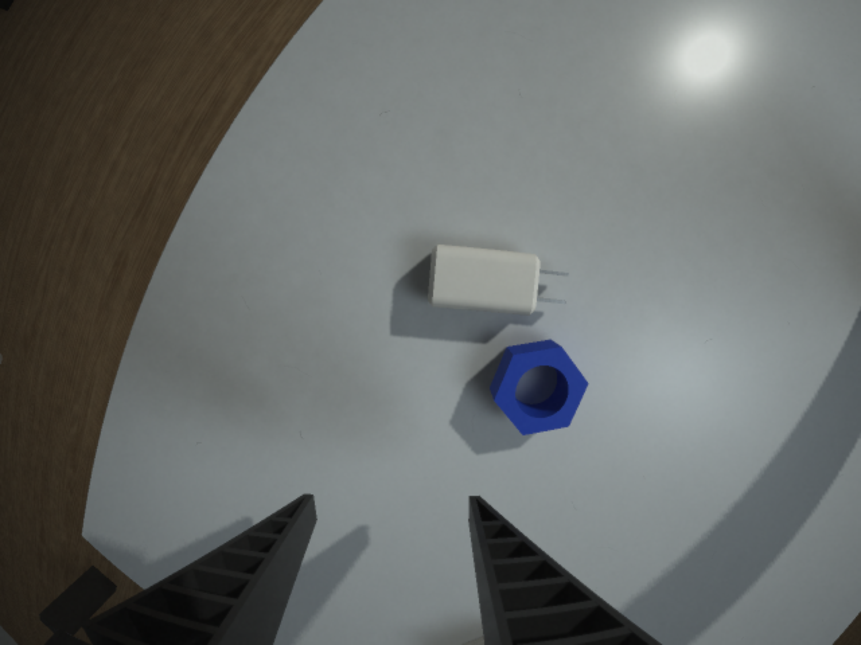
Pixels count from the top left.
Query: The nut is the target. How far do I shift sideways and vertically to align?
Result: 2.8 in right, then 1.1 in up.
Query: How far to go forward till I'm level with the plug?
Result: 1.3 in.
Query: Work out how much the end effector should move sideways and vertically to point at pixel (745, 534).
Result: 9.4 in right, then 3.2 in down.
Query: Lining up with the plug — what's the left/right and up/down move for the gripper?
Result: 1.5 in right, then 3.5 in up.
Query: Aligning with pixel (534, 301). Lateral correction? Vertical correction?
Result: 2.4 in right, then 3.1 in up.
Query: How far should you strafe to line up with pixel (669, 534)?
Result: 6.6 in right.
Query: In the direction the gripper is pointing, how far off is the nut?
Result: 1.6 in.
